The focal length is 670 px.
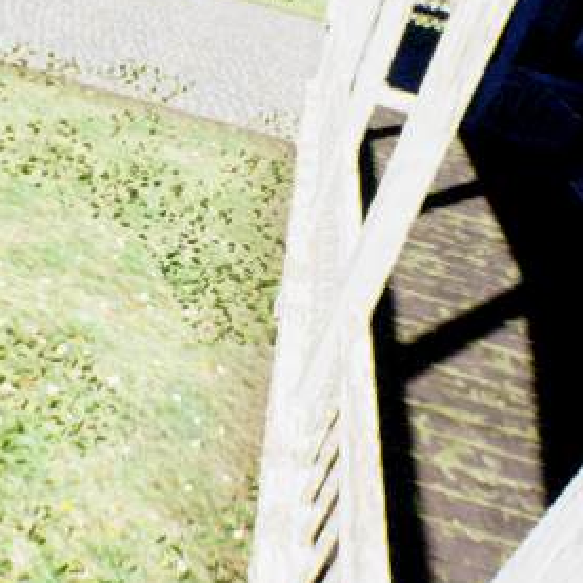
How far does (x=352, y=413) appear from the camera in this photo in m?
3.20

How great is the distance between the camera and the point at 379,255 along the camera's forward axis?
3.80m

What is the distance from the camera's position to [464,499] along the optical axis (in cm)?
453

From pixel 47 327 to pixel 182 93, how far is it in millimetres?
7060

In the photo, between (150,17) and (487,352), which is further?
(150,17)

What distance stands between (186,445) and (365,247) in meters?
2.53

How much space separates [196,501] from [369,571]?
2.75 m

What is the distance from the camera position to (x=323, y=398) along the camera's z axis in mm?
4141

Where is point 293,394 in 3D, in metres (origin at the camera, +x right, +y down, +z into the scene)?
(-0.02, 0.66, 4.55)

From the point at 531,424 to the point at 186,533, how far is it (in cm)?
264

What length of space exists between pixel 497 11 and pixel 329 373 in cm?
208

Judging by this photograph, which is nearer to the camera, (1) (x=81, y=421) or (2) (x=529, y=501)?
(2) (x=529, y=501)

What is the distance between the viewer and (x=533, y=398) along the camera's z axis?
5.65 m

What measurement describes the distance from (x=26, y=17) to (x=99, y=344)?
10.0 meters

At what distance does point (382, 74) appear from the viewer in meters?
5.71

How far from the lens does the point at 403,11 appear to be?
17.8 feet

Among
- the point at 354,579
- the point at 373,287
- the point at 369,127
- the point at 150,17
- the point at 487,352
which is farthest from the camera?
the point at 150,17

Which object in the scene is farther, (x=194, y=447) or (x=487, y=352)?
(x=487, y=352)

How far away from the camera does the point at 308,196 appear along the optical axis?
23.7ft

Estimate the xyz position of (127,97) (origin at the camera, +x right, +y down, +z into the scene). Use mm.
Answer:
(-2807, -3307, 10935)

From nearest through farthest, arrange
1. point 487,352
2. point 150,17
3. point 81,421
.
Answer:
point 81,421, point 487,352, point 150,17

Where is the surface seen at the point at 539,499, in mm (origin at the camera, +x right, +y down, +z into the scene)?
(1536, 1310, 4761)

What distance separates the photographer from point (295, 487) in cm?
397
